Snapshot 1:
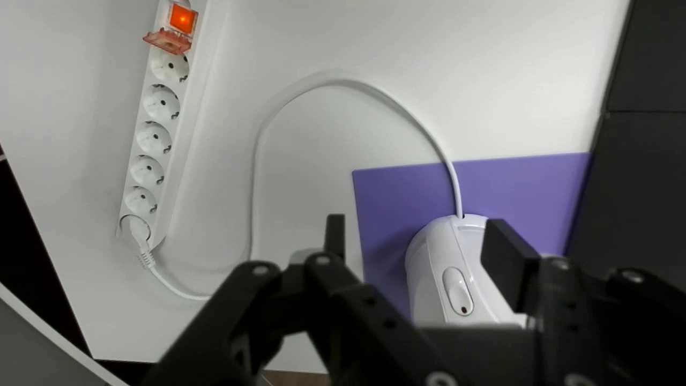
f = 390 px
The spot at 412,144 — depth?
439 mm

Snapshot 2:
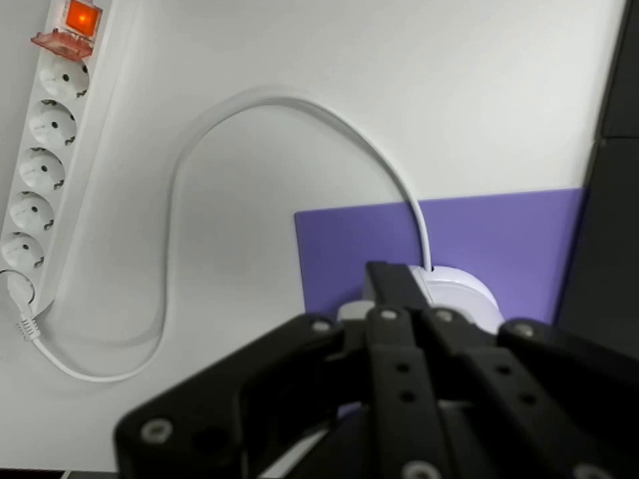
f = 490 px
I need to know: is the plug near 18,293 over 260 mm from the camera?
yes

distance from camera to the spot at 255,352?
109 mm

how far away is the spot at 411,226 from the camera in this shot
459 mm

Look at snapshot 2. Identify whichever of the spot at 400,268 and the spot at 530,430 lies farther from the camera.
the spot at 400,268

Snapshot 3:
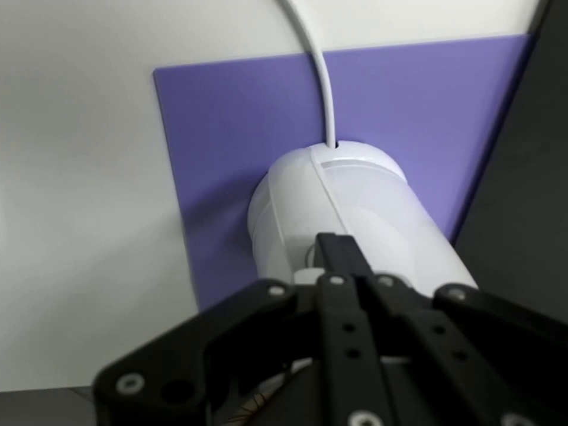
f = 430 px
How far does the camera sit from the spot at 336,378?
80 mm

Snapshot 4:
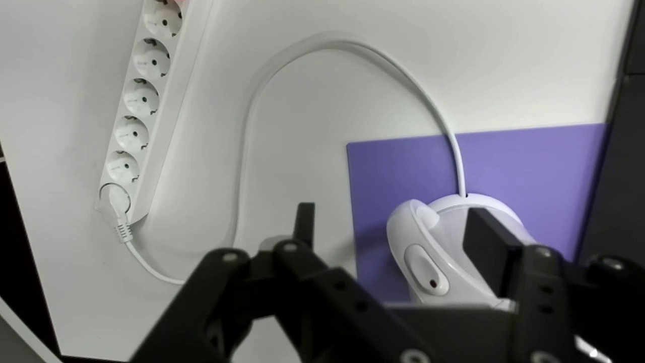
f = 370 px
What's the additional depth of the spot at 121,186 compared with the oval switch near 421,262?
99 mm

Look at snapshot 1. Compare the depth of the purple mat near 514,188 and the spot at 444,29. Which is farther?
the purple mat near 514,188

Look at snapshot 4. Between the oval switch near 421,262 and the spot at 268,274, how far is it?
231 mm

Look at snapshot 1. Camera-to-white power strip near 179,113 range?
409 mm

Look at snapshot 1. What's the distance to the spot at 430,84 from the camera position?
409 mm

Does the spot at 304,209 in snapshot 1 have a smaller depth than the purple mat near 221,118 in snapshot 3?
no

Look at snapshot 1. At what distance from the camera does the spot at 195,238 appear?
530 mm

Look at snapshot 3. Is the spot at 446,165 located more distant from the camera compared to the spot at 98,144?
yes

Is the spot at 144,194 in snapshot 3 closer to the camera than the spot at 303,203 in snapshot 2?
yes

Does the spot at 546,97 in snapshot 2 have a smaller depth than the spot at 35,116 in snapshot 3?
no

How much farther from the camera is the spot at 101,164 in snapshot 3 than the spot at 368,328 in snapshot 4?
243 mm

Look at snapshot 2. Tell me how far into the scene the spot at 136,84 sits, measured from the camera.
418 mm

